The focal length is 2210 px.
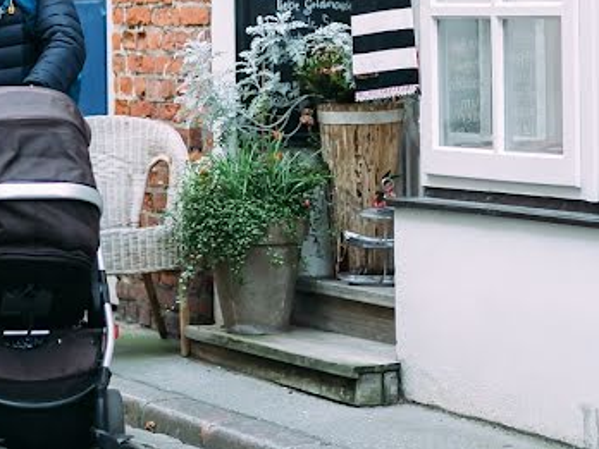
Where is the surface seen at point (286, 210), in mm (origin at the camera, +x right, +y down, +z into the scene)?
(-51, -55, 8835)

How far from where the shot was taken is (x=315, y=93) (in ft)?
29.9

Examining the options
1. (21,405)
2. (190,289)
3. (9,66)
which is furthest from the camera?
(190,289)

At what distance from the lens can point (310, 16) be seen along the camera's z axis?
31.1ft

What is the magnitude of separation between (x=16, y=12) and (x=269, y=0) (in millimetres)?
1804

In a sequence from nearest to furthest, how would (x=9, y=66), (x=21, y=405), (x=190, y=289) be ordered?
1. (x=21, y=405)
2. (x=9, y=66)
3. (x=190, y=289)

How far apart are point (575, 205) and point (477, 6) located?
0.89 metres

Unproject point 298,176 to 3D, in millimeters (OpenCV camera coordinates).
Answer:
(-3, -195, 8944)

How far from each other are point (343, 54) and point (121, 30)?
1.60 m

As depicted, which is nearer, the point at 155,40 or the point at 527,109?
the point at 527,109

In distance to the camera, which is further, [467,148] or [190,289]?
[190,289]

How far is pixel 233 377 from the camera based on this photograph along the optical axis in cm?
883

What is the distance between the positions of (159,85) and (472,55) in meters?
2.53

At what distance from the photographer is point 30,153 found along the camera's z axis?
265 inches

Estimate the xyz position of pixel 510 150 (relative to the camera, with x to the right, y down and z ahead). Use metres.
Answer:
(0.72, -0.25, 7.58)

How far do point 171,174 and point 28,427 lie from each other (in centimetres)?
281

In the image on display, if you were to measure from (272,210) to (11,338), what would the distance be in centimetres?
211

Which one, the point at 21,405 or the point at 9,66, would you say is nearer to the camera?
the point at 21,405

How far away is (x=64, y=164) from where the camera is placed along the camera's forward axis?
6.77 metres

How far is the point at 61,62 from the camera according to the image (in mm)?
7608

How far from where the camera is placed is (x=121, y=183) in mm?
9634

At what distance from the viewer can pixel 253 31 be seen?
30.4 feet

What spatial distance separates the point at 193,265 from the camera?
9007 mm
